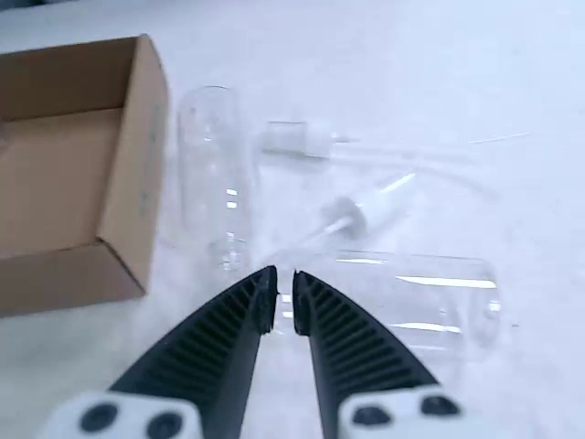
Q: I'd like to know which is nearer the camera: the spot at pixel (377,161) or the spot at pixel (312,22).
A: The spot at pixel (377,161)
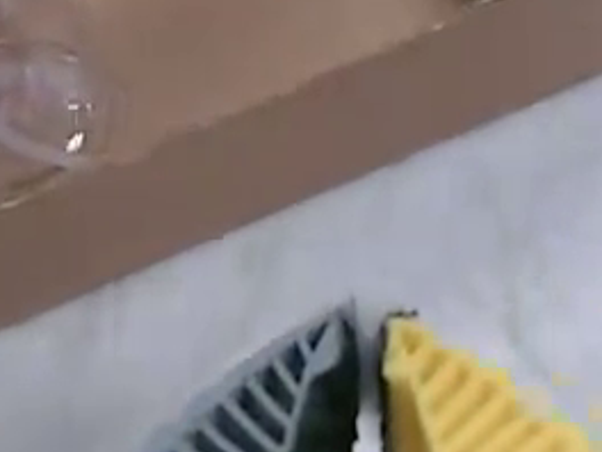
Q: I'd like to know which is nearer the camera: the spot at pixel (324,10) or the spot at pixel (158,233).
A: The spot at pixel (158,233)
